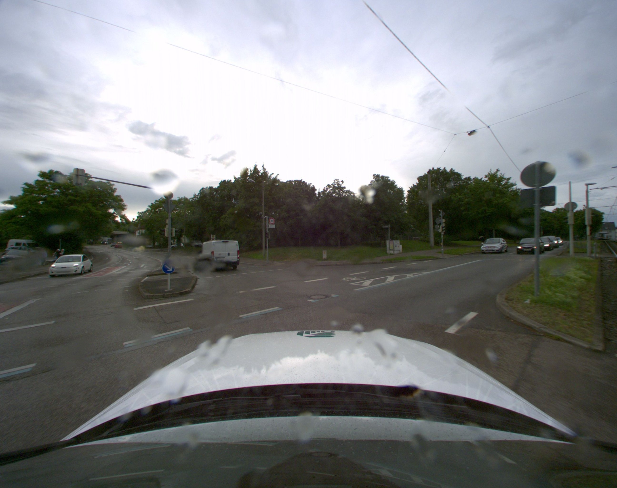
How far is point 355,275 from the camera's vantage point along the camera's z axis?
11356 millimetres

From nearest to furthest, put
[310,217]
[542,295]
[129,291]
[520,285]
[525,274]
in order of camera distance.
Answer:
1. [542,295]
2. [520,285]
3. [525,274]
4. [129,291]
5. [310,217]

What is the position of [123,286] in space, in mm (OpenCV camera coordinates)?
(-9062, 2050, 11072)

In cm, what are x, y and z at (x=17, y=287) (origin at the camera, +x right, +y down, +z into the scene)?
(-1548, 235, 1211)

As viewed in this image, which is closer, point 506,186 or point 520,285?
point 520,285

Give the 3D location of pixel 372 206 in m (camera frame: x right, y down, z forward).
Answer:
(7.04, -4.14, 27.02)

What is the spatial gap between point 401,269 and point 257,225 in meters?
24.8

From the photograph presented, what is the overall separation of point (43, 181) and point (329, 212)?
43683 millimetres

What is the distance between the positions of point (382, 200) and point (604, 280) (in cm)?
1982

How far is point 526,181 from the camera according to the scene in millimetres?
5636

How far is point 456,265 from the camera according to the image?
14.0 meters

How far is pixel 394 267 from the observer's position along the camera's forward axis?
14675 millimetres

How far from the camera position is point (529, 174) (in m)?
5.57

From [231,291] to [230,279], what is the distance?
3692 millimetres

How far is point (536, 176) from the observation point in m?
5.46

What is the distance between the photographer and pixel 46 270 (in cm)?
1995

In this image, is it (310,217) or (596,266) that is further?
(310,217)

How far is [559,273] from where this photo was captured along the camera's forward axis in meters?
7.78

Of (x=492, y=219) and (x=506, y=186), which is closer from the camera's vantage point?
(x=506, y=186)

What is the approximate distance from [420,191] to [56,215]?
183 feet

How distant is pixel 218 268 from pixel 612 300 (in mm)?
17995

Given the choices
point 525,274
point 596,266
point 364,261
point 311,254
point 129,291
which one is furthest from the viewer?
point 311,254

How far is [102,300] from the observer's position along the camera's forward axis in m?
7.81
